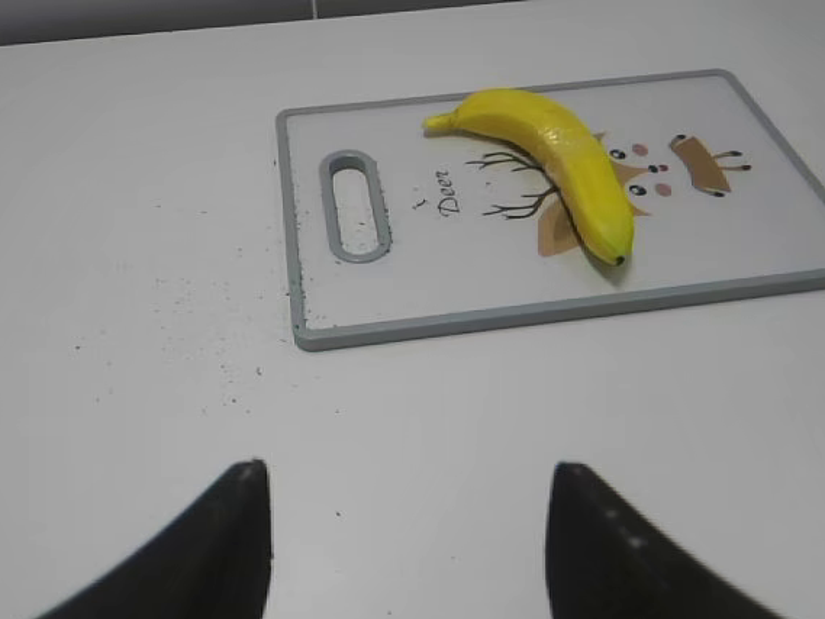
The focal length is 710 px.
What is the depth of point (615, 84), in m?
0.553
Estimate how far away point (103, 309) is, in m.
0.435
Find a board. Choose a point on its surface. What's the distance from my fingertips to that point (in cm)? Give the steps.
Where the fingertips would meet: pixel (409, 519), depth ≈ 12.0 cm
Board: pixel (538, 297), depth ≈ 42.3 cm
Ahead = object depth − fingertip depth = 42.3 − 12.0 = 30.3 cm
Right of the fingertips ≈ 8.2 cm
Down from the fingertips ≈ -5.0 cm
Distance = √(ahead² + right² + down²) = √(30.3² + 8.2² + (-5.0)²) = 31.8 cm
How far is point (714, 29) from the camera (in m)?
0.606
